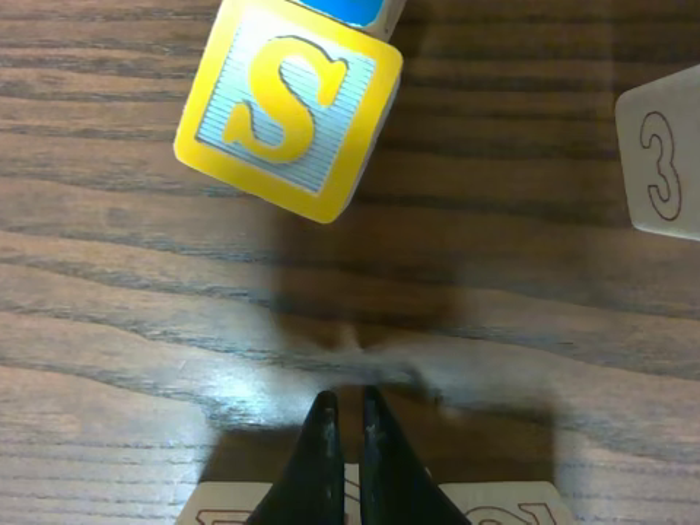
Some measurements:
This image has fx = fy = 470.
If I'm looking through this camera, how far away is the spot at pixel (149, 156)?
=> about 107mm
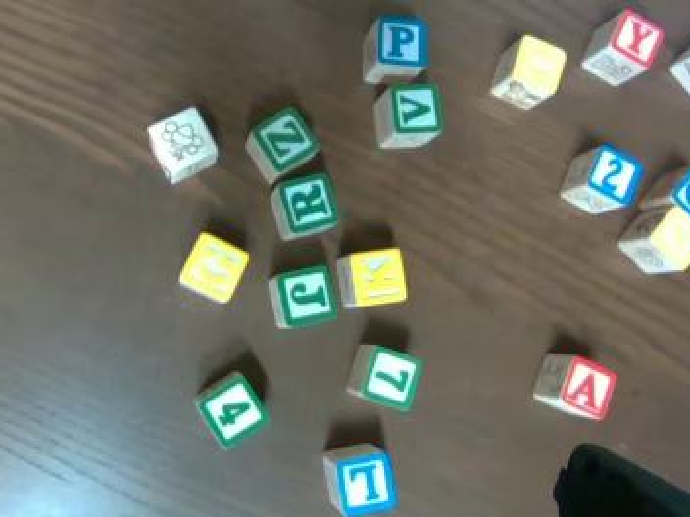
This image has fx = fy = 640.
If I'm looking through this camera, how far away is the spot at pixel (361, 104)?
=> about 411mm
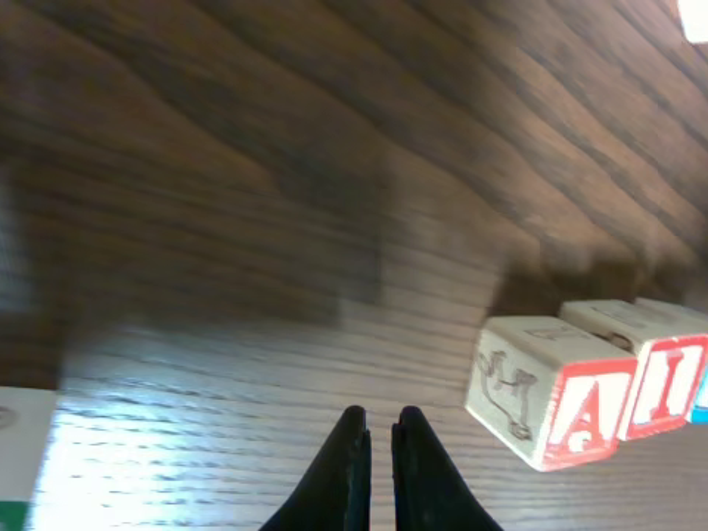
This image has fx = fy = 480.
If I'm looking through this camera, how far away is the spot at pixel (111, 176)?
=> about 87mm
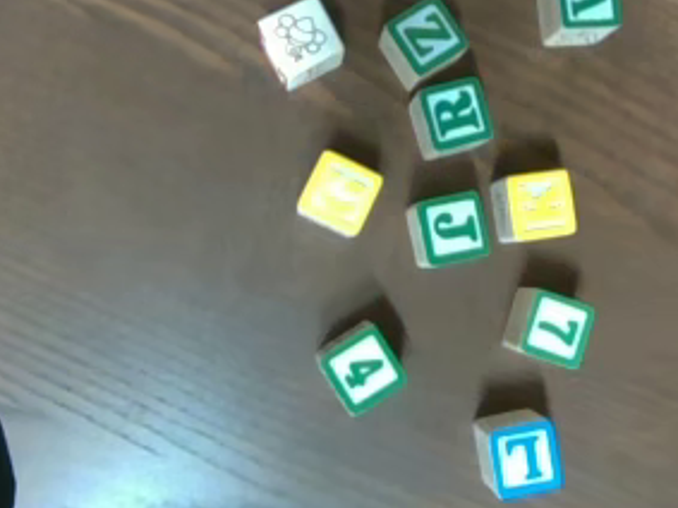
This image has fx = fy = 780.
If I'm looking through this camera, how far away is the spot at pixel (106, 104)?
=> about 373mm
